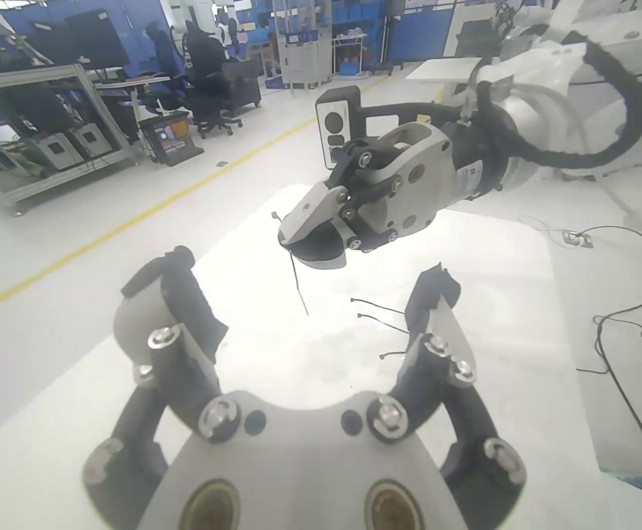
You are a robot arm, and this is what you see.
Input: What margin of depth does the point at 477,11 have over the point at 568,190? A rough figure will do. Don't use digits.
Output: One hundred eighty centimetres
Input: Between the point at 477,11 and the point at 222,112, how far is it? A rough figure will do. Don't use digits.
Output: Four hundred nineteen centimetres
Input: How far is the point at 413,46 from the point at 70,49? A rough figure will do. Don't use digits.
Output: Five hundred thirty-two centimetres
Input: Which has the lower depth value, the point at 413,46 or the point at 70,49?
Output: The point at 70,49
Input: what depth is the point at 209,113 at
A rough figure will do. Don't use digits.
Output: Three hundred thirteen centimetres
